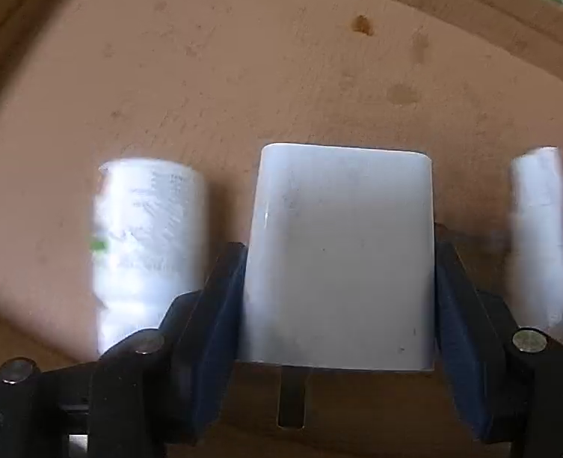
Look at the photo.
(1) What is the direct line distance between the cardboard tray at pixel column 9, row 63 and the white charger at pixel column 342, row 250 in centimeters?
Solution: 15.1 cm.
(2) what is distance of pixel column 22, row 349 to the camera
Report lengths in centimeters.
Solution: 12.7 cm.
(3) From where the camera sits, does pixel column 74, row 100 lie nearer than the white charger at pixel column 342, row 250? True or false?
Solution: False.
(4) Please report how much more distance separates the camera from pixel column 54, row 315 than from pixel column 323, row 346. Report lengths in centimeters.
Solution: 4.1 cm.
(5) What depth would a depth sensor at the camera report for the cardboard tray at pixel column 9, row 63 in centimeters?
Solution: 15.6 cm.
